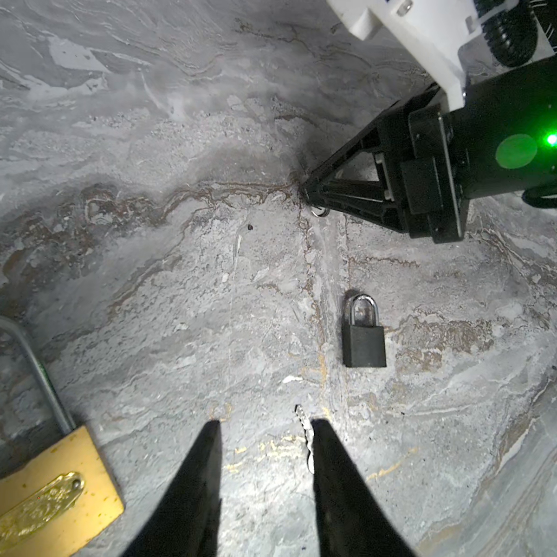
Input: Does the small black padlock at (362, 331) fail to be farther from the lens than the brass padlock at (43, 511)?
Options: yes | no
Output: no
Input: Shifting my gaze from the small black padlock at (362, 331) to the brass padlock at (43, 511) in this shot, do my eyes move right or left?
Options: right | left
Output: left
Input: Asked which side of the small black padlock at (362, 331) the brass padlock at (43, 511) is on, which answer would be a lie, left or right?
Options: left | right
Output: right
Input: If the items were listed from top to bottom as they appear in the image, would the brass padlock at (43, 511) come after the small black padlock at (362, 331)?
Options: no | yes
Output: yes
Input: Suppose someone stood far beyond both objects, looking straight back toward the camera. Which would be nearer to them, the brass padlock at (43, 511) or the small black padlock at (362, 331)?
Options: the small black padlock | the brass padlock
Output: the small black padlock
